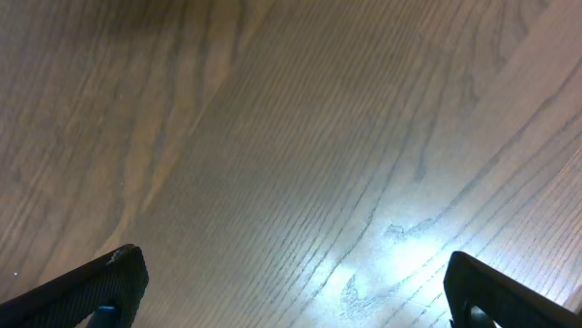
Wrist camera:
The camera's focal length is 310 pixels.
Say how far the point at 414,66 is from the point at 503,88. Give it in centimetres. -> 7.5 cm
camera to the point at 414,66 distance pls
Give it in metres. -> 0.243 m
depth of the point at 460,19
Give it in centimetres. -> 23.8 cm
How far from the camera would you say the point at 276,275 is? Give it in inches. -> 10.6 in
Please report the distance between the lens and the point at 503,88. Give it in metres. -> 0.247 m
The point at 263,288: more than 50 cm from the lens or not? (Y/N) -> N
